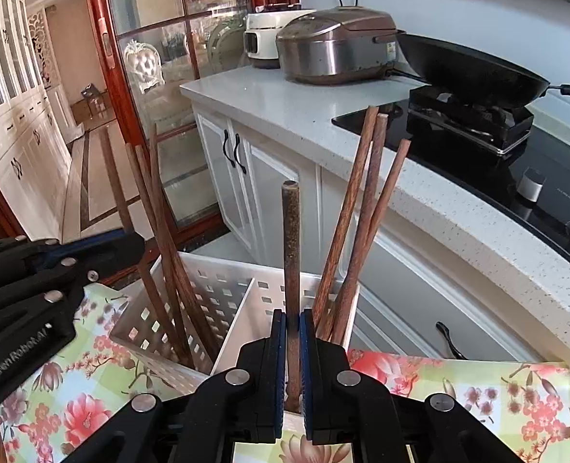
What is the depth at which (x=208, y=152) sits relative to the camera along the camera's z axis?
112.4 cm

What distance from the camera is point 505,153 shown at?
15.01 inches

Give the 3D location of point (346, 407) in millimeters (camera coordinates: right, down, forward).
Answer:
(17, 47, 69)

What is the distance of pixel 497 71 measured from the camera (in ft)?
0.98

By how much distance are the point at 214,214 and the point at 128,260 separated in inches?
56.72

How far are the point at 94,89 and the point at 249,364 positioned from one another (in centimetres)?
596.2

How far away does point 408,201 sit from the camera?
1.098ft

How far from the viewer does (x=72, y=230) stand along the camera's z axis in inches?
70.16

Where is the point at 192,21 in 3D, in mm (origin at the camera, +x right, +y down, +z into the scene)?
(-392, -891, 981)

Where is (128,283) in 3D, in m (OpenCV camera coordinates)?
(-0.801, 0.256, 1.351)

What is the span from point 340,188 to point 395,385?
32.9 centimetres

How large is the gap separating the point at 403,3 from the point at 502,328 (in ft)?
3.08

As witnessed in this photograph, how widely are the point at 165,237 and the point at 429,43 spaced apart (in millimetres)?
464

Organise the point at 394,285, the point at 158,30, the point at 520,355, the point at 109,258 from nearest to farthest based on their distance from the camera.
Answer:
the point at 109,258 → the point at 520,355 → the point at 394,285 → the point at 158,30

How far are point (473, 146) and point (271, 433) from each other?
19.89 inches

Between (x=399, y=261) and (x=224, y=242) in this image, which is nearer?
(x=399, y=261)

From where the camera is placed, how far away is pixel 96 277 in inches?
4.52

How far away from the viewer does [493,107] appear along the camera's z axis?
375 mm

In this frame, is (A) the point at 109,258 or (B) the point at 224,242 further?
(B) the point at 224,242

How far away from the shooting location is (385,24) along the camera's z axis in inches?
24.76

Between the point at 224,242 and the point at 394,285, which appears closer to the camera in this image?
the point at 394,285

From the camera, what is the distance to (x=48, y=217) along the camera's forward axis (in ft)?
5.08

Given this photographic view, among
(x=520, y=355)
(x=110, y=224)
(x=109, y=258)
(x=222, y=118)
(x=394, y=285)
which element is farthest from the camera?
(x=110, y=224)
